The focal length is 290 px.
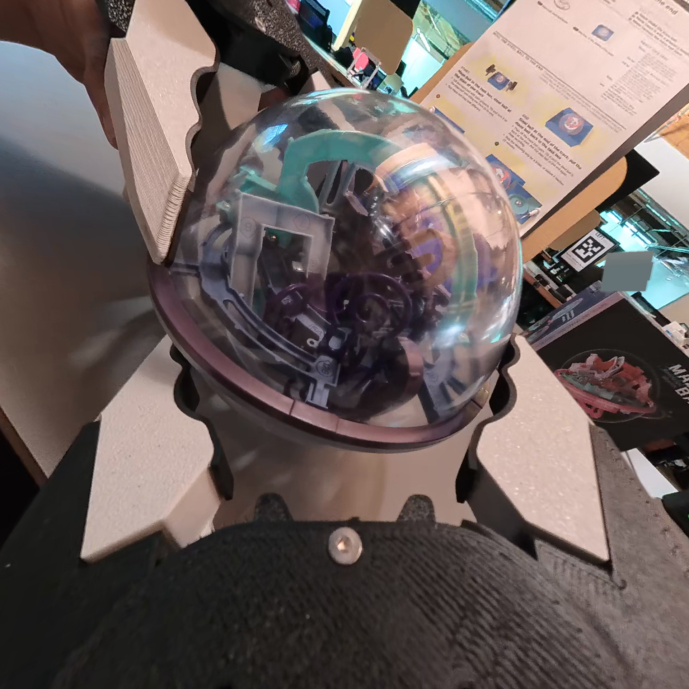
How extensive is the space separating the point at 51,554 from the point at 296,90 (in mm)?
218

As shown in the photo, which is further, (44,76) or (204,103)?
(44,76)

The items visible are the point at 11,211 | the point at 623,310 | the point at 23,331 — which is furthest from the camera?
the point at 623,310

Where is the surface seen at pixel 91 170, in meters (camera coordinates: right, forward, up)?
(-0.182, 0.208, 0.125)

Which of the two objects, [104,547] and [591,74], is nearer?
[104,547]

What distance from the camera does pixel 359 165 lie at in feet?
0.312

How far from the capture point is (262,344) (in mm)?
90

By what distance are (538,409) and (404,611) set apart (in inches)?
2.49

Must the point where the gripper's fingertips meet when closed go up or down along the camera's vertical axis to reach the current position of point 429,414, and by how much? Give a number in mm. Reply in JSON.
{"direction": "down", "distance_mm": 38}

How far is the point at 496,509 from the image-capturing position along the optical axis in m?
0.063

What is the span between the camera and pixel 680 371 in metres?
0.320

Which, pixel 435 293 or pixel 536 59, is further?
pixel 536 59

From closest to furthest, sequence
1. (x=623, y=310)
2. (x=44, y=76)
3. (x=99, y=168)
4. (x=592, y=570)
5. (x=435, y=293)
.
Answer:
1. (x=592, y=570)
2. (x=435, y=293)
3. (x=99, y=168)
4. (x=44, y=76)
5. (x=623, y=310)

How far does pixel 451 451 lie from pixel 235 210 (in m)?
0.247

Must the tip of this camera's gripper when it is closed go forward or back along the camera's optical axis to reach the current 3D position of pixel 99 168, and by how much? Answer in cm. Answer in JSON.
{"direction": "forward", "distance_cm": 6.1}

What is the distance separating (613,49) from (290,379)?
2.357ft

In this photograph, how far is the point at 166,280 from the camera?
0.093m

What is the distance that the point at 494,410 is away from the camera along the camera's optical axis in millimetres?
99

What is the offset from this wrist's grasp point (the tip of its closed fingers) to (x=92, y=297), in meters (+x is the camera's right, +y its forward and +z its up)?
(-0.135, 0.002, 0.011)

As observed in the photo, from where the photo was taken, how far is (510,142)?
1.509ft

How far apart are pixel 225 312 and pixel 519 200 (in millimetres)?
527

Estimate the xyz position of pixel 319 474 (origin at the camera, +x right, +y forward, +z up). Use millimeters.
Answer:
(-14, 169, -76)

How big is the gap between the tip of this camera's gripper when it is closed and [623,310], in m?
0.372

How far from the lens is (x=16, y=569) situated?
5.0 cm

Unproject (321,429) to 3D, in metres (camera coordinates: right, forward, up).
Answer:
(-0.007, 0.086, -0.025)

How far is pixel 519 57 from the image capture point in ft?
1.507

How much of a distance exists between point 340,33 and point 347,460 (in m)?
5.646
